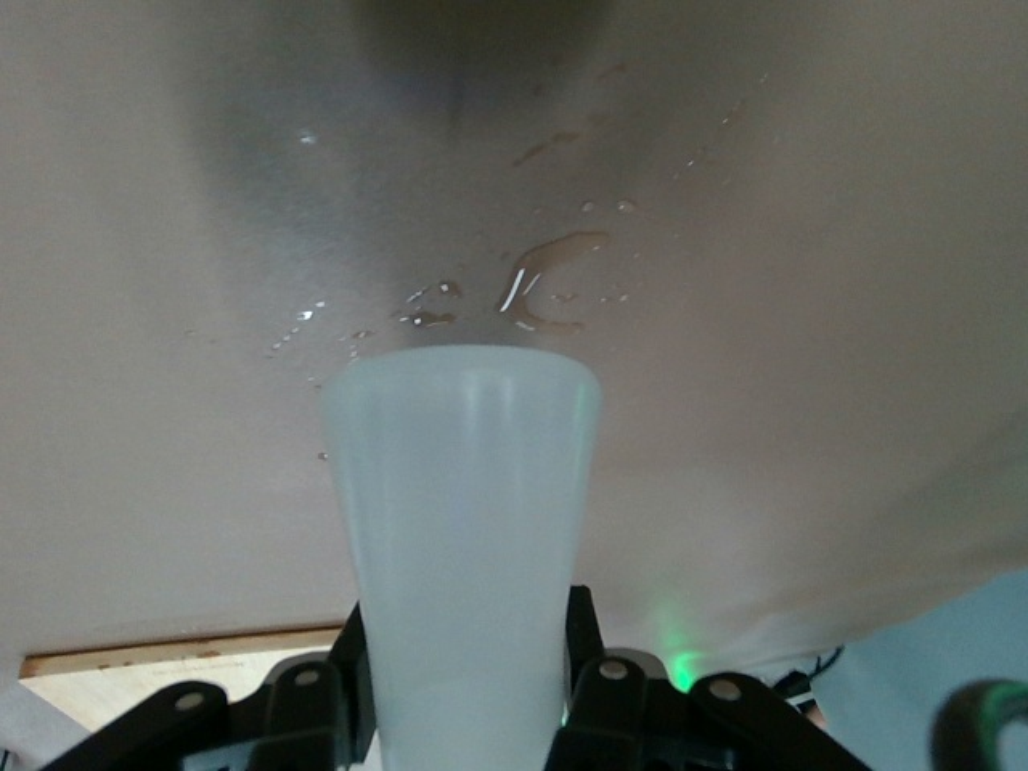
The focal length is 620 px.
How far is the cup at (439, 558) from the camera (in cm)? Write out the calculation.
Physical span: about 5.0 cm
Endpoints: (352, 558), (574, 558)
Span in pixels = 574 - 352 = 222 px
Depth = focal length * physical span / span in pixels = 620 * 5.0 / 222 = 14.0 cm
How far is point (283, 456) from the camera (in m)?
0.318
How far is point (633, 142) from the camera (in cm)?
20.7
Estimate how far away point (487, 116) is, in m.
0.191
